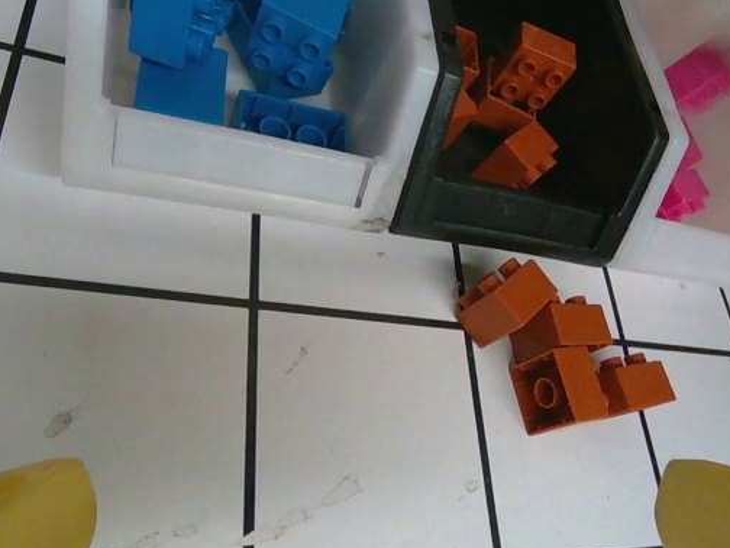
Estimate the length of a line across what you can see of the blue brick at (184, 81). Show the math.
Physical size ≈ 3.1 cm
Edges: (140, 76), (225, 87)
Size in pixels = √((225 - 140)² + (87 - 76)²) = 86 px
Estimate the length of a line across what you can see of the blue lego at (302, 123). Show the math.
Physical size ≈ 4.8 cm
Edges: (236, 108), (346, 134)
Size in pixels = √((346 - 236)² + (134 - 108)²) = 113 px
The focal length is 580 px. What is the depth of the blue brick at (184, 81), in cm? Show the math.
Distance = focal length · physical size / size in pixels = 580 · 3.1 / 86 = 20.9 cm
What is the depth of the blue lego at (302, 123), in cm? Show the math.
Distance = focal length · physical size / size in pixels = 580 · 4.8 / 113 = 24.6 cm
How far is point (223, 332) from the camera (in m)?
0.217
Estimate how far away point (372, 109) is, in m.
0.231
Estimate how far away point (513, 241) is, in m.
0.256
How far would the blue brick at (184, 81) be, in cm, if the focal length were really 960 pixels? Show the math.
Distance = focal length · physical size / size in pixels = 960 · 3.1 / 86 = 34.6 cm
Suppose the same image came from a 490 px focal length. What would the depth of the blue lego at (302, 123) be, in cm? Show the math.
Distance = focal length · physical size / size in pixels = 490 · 4.8 / 113 = 20.8 cm
